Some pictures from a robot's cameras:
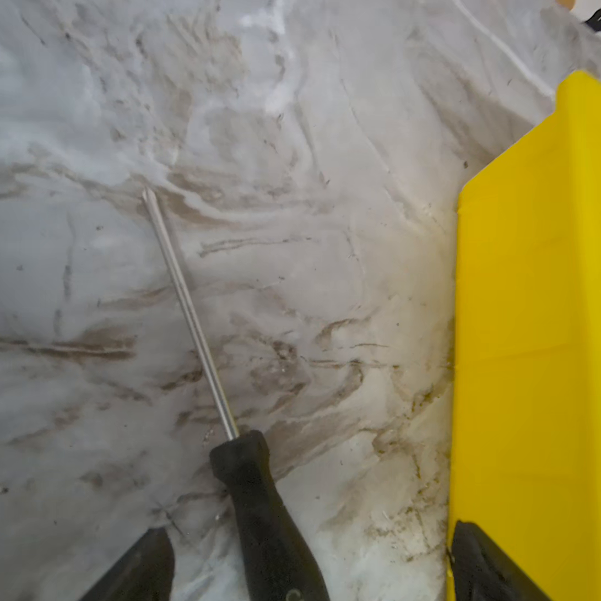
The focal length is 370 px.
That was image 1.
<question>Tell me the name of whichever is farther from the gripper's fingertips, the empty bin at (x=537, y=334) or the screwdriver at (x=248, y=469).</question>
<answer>the empty bin</answer>
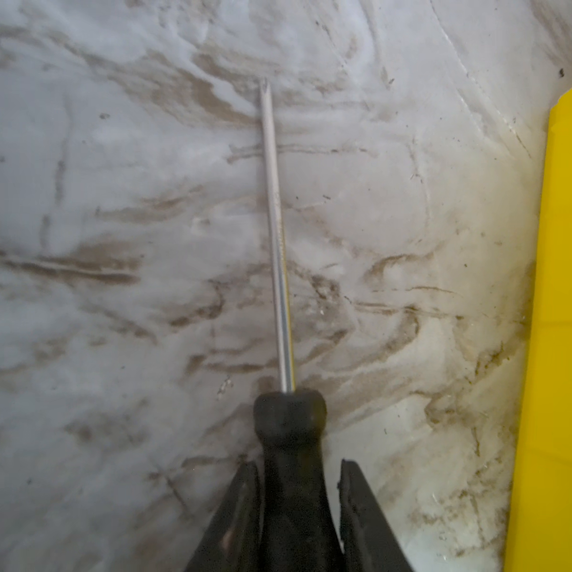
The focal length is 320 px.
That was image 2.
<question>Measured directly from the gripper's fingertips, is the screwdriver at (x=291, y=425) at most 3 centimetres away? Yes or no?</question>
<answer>yes</answer>
